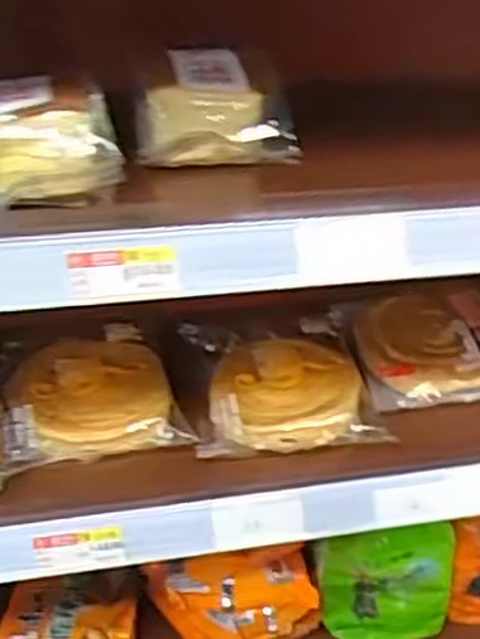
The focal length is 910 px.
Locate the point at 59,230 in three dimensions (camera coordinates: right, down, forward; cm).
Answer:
(-10.5, -5.2, 54.2)

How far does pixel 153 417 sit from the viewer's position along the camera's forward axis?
0.721 metres

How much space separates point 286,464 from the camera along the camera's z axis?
708mm

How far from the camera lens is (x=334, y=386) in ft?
2.458

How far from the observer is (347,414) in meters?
0.733

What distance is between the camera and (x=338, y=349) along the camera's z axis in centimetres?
79.5

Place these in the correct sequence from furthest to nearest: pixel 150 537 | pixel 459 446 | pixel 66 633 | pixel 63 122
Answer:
pixel 66 633 > pixel 459 446 > pixel 150 537 > pixel 63 122

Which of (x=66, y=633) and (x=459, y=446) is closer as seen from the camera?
(x=459, y=446)

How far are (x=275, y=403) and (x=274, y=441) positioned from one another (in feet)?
0.113

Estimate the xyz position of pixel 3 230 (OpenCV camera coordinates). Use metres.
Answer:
(-0.136, -0.051, 0.536)

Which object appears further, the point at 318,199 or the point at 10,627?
the point at 10,627

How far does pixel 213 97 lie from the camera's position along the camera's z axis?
606 mm

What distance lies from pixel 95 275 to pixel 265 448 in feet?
0.773

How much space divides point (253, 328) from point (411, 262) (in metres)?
0.267

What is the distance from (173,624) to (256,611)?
9.2 cm

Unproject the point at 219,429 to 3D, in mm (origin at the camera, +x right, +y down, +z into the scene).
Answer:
(-16, 89, 730)

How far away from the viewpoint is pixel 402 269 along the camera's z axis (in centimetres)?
58.7

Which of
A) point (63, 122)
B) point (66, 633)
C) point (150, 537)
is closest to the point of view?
point (63, 122)

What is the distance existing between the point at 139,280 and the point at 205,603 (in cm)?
39.6

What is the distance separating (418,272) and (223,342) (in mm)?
278

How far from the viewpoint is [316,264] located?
575 mm

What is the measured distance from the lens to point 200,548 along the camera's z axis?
68.3 centimetres
